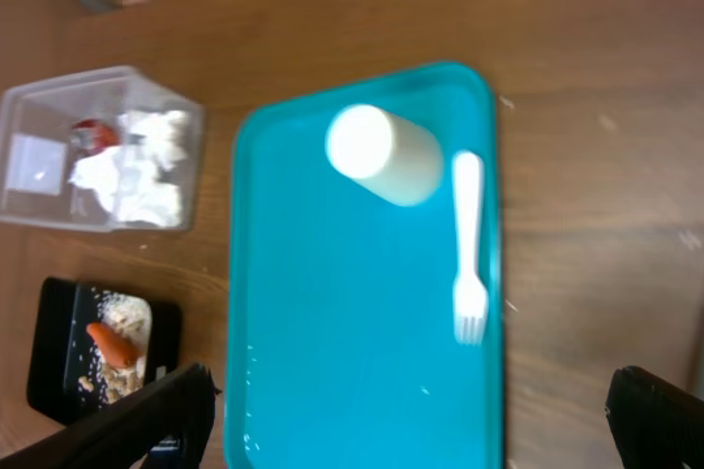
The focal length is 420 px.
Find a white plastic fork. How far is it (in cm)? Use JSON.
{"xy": [468, 167], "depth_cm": 35.6}
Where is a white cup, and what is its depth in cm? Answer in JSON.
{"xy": [383, 150], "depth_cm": 31.2}
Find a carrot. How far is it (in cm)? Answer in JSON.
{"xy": [117, 349], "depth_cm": 52.1}
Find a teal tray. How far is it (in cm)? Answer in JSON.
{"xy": [360, 391], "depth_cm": 39.7}
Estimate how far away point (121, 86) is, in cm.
48.8
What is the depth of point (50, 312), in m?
0.624
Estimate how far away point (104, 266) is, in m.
0.617
